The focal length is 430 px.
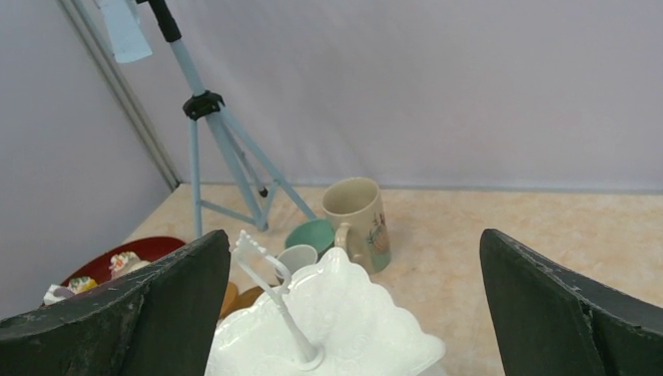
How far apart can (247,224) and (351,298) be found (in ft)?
1.966

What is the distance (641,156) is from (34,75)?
44.08 inches

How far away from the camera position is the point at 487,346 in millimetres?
550

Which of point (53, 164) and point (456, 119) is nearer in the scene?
point (456, 119)

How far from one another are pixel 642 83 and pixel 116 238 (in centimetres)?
109.3

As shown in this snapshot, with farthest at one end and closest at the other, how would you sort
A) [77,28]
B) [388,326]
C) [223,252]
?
[77,28] > [388,326] > [223,252]

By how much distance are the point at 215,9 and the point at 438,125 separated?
470mm

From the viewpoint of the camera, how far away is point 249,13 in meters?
0.798

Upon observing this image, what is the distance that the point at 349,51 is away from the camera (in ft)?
2.517

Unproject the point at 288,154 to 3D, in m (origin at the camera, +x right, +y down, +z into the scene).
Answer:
(-0.093, -0.074, 0.979)

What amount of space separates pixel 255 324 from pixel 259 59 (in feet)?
2.033

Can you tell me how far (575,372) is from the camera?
84 millimetres

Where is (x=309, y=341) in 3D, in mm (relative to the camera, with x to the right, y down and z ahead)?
(-15, 113, 325)

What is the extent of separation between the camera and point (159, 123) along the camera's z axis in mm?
1068

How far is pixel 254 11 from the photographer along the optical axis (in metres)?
0.791

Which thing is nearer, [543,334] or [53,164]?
[543,334]

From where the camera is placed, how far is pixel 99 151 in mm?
1002

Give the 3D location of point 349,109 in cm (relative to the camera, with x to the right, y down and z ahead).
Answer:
(3.5, -15.2, 84.3)

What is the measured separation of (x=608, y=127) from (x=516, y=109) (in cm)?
14.8

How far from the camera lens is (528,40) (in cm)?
63.7

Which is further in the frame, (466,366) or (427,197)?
(427,197)

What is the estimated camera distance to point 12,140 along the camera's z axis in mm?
845

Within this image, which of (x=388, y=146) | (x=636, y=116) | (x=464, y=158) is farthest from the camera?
(x=388, y=146)
